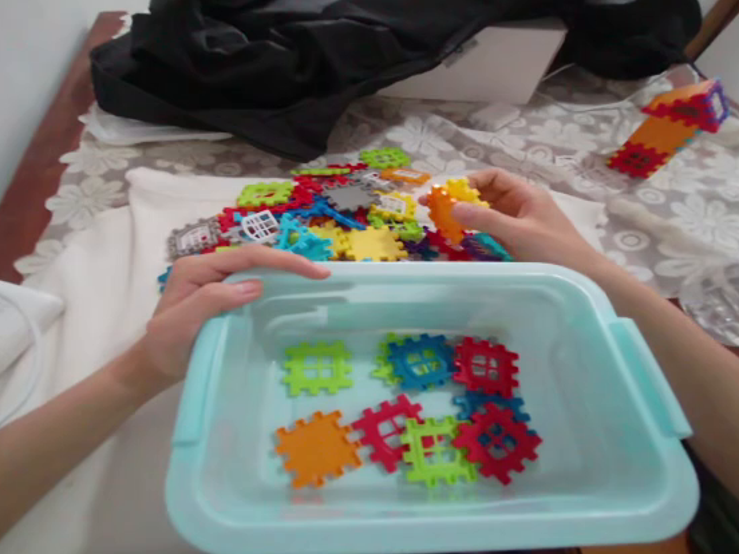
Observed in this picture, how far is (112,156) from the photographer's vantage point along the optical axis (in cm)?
47.7

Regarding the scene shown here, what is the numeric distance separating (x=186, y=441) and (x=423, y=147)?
1.557ft

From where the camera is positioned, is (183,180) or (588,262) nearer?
(588,262)

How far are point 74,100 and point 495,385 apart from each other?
0.69 metres

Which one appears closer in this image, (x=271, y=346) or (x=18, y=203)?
(x=271, y=346)

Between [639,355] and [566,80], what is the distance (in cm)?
63.4

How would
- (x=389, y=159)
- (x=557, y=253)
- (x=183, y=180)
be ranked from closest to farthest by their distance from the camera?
(x=557, y=253), (x=183, y=180), (x=389, y=159)

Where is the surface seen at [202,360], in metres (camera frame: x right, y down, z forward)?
(-0.088, 0.057, 0.227)

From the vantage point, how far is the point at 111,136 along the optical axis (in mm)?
492

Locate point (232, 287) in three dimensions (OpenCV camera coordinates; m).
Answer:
(-0.076, 0.007, 0.237)

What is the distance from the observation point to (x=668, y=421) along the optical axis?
0.22 m

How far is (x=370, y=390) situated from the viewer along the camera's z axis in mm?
338

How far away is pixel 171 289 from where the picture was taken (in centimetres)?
25.4

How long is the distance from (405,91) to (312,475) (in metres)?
0.61

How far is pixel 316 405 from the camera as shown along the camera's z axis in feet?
1.09

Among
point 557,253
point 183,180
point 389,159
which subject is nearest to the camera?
point 557,253

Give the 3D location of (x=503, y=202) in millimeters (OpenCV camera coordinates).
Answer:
(109, -81, 340)

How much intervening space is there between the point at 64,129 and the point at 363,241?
17.60 inches

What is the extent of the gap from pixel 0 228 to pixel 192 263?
314mm

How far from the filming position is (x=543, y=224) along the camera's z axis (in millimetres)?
307

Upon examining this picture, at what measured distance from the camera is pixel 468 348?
13.96 inches

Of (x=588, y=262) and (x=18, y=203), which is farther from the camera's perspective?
(x=18, y=203)

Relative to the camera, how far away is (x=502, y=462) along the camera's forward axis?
310mm
